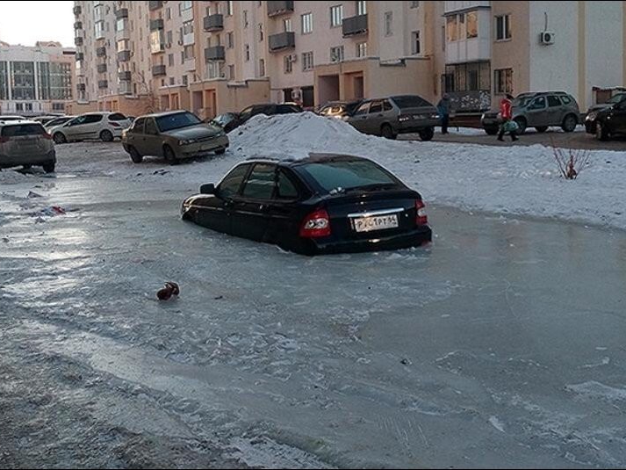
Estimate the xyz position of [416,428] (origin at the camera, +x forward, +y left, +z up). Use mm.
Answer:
(4469, -565, -1053)

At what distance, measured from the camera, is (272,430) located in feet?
14.8

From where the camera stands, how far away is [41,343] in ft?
20.2

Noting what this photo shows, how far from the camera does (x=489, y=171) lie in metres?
14.8

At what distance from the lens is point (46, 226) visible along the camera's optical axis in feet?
42.4

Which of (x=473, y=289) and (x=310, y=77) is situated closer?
(x=473, y=289)

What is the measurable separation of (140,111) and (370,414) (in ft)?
74.9

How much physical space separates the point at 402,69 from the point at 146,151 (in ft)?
34.4

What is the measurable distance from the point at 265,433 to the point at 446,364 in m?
1.69

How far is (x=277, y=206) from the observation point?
9.83 m

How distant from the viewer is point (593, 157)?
29.1 ft

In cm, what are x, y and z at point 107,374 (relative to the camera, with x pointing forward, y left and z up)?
(545, 136, -92)

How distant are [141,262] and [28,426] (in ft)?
17.1

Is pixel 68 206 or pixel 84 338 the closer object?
pixel 84 338

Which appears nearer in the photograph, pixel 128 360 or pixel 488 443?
pixel 488 443

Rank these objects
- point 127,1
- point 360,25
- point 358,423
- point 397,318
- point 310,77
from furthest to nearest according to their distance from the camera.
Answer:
point 127,1 → point 310,77 → point 360,25 → point 397,318 → point 358,423

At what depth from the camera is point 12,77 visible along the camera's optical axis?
13.4 ft

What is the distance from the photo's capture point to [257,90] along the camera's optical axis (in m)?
18.2

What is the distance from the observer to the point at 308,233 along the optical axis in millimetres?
9127

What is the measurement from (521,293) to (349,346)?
2040 mm

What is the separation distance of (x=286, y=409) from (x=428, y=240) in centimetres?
524

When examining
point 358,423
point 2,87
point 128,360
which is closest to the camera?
point 2,87

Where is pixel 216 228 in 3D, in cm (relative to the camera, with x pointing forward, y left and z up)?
(1128, 132, 8)
